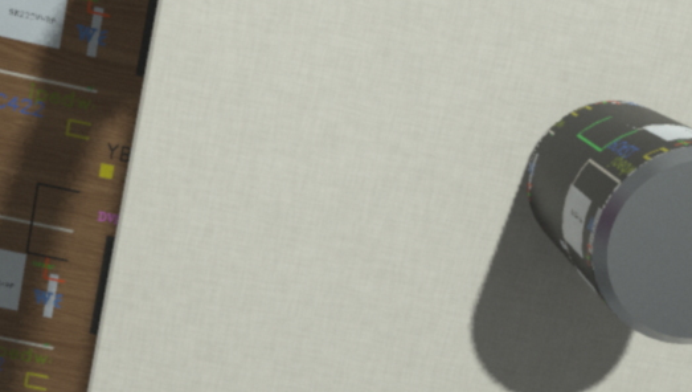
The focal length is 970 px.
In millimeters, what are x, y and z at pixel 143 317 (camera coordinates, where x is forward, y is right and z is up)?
(458, -96, -58)

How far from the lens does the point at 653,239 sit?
343 mm

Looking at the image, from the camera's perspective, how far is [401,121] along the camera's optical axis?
44.0 centimetres

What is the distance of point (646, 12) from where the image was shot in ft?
1.42

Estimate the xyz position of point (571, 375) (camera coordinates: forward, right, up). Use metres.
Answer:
(0.475, 0.110, -0.087)

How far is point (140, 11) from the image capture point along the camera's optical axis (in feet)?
3.65

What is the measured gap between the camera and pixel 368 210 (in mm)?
450

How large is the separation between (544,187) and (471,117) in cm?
5.0

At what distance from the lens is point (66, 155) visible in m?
1.15

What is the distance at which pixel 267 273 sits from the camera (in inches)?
17.93

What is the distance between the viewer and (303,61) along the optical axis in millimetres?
432

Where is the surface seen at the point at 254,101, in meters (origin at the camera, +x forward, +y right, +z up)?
(0.435, -0.041, 0.043)

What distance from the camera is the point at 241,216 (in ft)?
1.47
